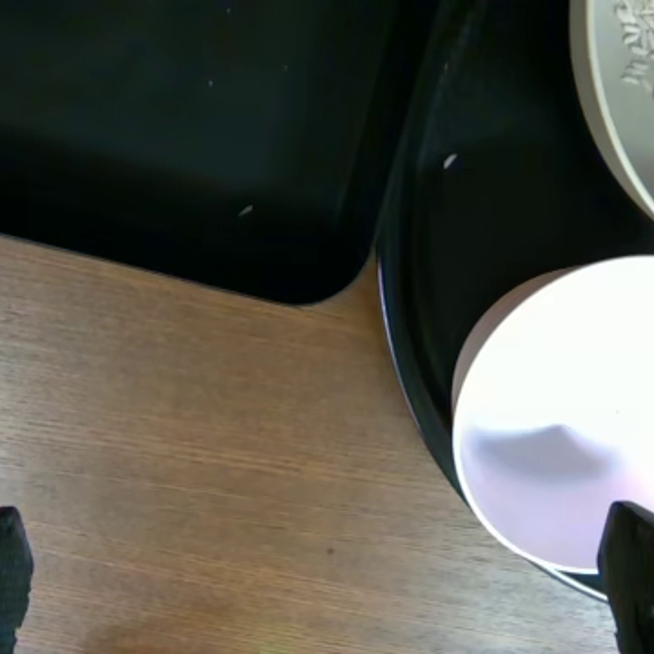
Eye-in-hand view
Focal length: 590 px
In which vertical direction, as seen in the image, should the gripper move to get farther from the black rectangular tray at column 155, row 135?
down
which way does the black rectangular tray at column 155, row 135 need to move to get to the round tray at column 513, row 215? left or right?
right
Does a 30 cm forward stroke of the gripper carry the fingertips past the round tray at column 513, row 215? Answer yes or no.
Yes.
